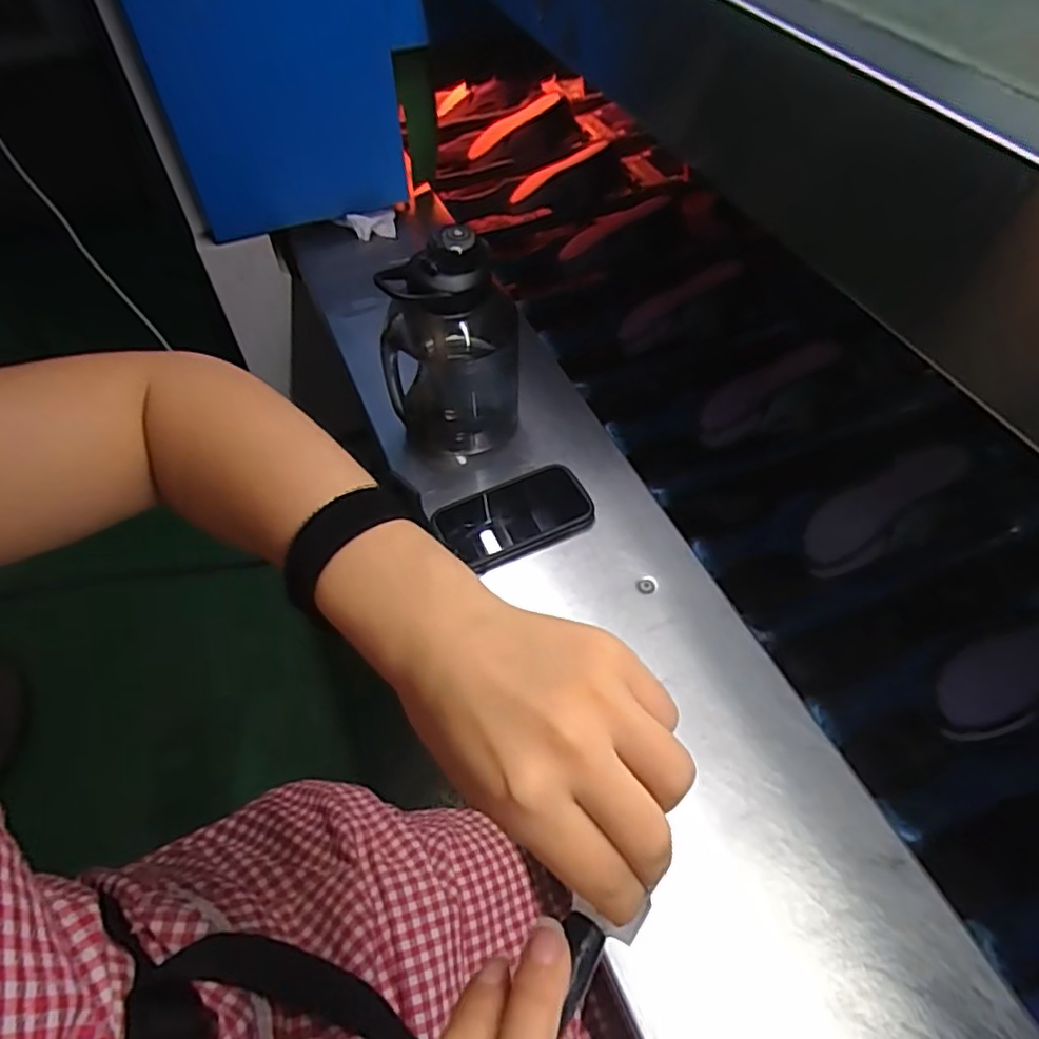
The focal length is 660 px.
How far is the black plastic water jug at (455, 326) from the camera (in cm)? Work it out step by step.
Edges: (447, 224), (467, 456)
Real size across the view ≈ 23.1 cm
Size in the image = √((467 - 447)² + (456 - 224)²) = 233 px
Distance = focal length · real size / size in the image = 660 · 23.1 / 233 = 65.4 cm
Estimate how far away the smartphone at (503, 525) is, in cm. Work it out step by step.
Edges: (446, 546), (584, 488)
Real size across the view ≈ 15.2 cm
Size in the image = √((584 - 446)² + (546 - 488)²) = 150 px
Distance = focal length · real size / size in the image = 660 · 15.2 / 150 = 66.9 cm
